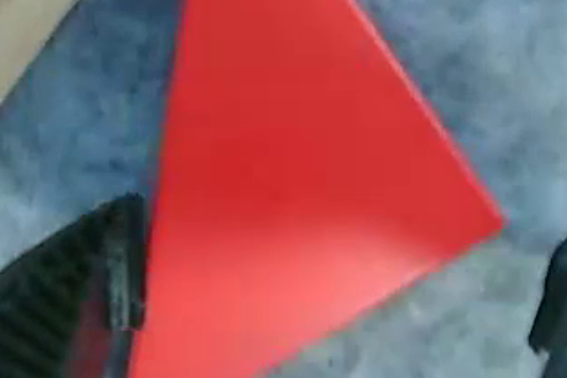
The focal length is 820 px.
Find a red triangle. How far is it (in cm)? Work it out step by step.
Pixel: (317, 191)
Opposite edges: (166, 132), (475, 178)
Span in the image = √((475 − 166)² + (178 − 132)²) = 312 px
Actual span ≈ 4.2 cm
Distance = focal length × actual span ÷ span in the image = 820 × 4.2 ÷ 312 = 11.0 cm
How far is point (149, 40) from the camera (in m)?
0.119
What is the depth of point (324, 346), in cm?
12.8
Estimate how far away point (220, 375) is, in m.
0.120
